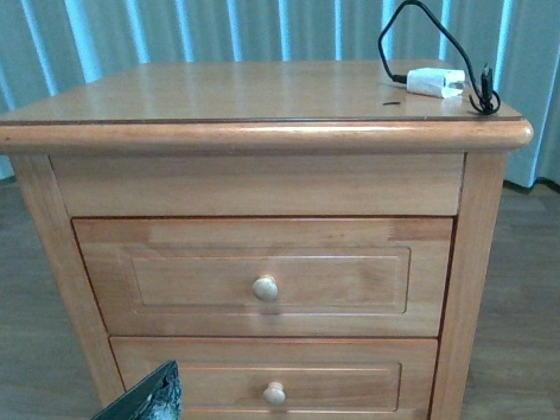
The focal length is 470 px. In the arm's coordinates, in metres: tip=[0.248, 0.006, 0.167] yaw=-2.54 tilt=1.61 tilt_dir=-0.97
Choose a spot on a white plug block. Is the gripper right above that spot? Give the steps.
White plug block: pixel (436, 82)
Where the gripper would land: below the image
Gap right in the image ≈ 0.100 m
Gap up in the image ≈ 0.425 m
Image right, in the arm's axes = (cos(yaw), sin(yaw)) = (cos(-2.54), sin(-2.54)) = (-0.824, -0.566)
Image up, in the arm's axes = (-sin(yaw), cos(yaw)) = (0.566, -0.824)
Move = gap right * image right + gap up * image up = 0.100 * (-0.824, -0.566) + 0.425 * (0.566, -0.824) = (0.158, -0.407) m
Target = tip + move = (0.248, 0.006) + (0.158, -0.407) = (0.406, -0.401) m
Length of the move = sqrt(0.158^2 + (-0.407)^2) = 0.437 m
Lined up (within 0.02 m)? 0.437 >= 0.02, so no
